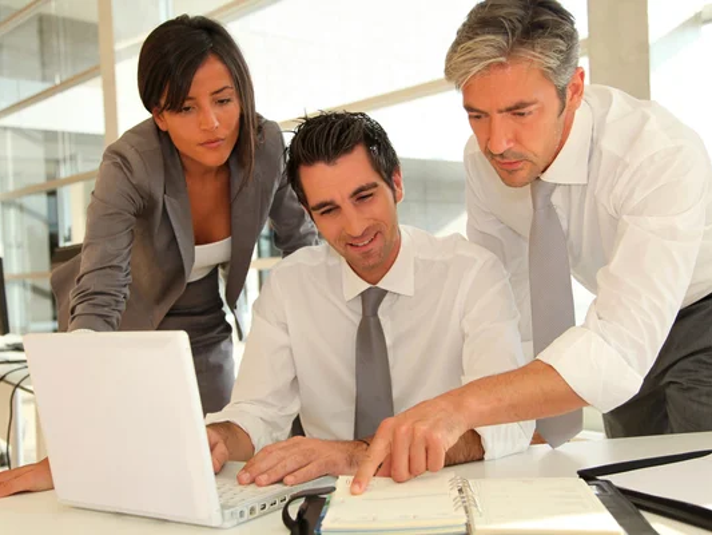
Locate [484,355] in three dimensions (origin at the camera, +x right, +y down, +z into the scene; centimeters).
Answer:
(25, 17, 152)

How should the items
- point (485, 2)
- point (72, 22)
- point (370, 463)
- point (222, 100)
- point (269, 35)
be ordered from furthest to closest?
point (72, 22) → point (269, 35) → point (222, 100) → point (485, 2) → point (370, 463)

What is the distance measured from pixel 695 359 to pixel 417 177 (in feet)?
5.99

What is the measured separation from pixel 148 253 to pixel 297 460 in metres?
1.04

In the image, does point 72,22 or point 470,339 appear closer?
point 470,339

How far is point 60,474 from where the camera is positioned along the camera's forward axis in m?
1.08

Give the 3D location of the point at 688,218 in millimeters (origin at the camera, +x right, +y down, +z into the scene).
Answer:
(534, -78, 1266)

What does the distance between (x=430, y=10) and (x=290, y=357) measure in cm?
208

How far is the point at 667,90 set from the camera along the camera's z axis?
2.50 metres

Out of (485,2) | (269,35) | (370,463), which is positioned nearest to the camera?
(370,463)

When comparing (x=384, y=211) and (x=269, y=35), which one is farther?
(x=269, y=35)

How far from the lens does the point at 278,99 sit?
4149mm

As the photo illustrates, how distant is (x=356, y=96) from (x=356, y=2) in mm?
431

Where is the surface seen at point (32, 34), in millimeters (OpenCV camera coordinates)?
(-2883, -2079, 7045)

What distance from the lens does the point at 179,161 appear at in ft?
6.46

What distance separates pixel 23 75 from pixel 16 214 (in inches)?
50.9

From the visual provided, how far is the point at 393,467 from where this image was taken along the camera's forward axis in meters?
1.03

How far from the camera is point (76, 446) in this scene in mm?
1030

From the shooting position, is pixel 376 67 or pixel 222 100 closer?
pixel 222 100

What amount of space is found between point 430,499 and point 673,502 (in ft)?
0.91

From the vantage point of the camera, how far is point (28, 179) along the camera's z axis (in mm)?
7264

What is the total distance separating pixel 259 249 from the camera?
14.7ft

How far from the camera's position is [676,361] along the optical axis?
1.65m
